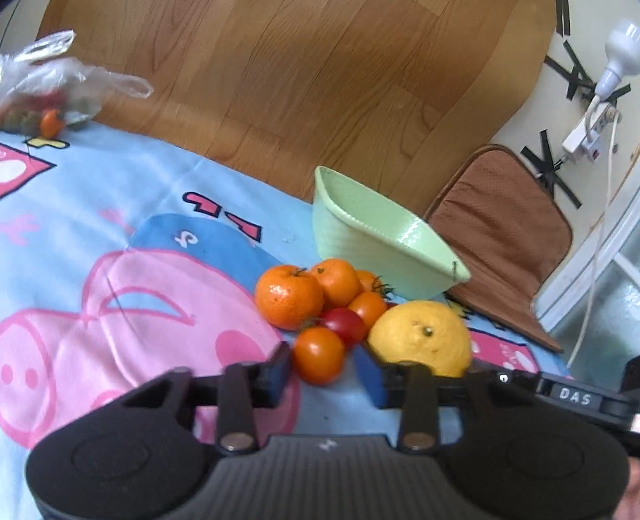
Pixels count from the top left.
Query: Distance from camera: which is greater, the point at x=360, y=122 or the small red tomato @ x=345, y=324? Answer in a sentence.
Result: In this photo, of the point at x=360, y=122 and the small red tomato @ x=345, y=324, the more distant one is the point at x=360, y=122.
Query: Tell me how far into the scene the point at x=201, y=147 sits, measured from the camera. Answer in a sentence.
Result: Looking through the camera, the point at x=201, y=147 is about 359 mm away.
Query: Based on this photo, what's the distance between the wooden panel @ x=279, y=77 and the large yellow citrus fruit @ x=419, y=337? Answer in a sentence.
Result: Between the wooden panel @ x=279, y=77 and the large yellow citrus fruit @ x=419, y=337, the distance is 347 mm.
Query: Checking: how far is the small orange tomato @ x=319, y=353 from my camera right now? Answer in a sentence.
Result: The picture puts the small orange tomato @ x=319, y=353 at a depth of 141 mm.
